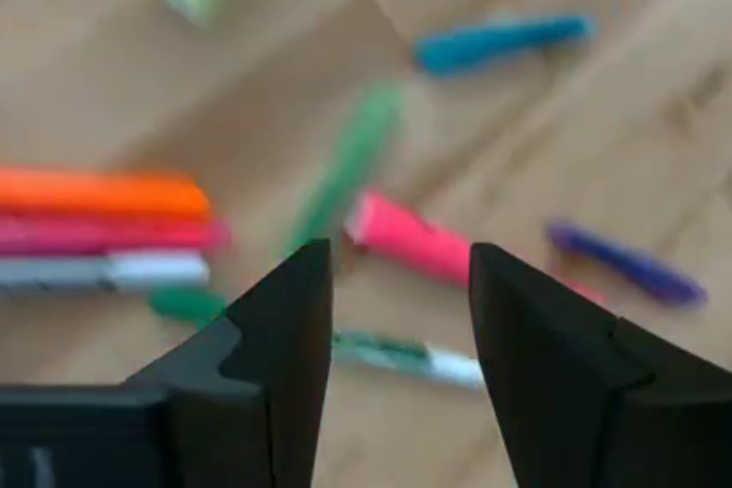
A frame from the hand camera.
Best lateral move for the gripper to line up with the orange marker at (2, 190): left.
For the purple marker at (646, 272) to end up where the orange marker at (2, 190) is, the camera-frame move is 245 millimetres to the left, 40 millimetres up and 77 millimetres back.
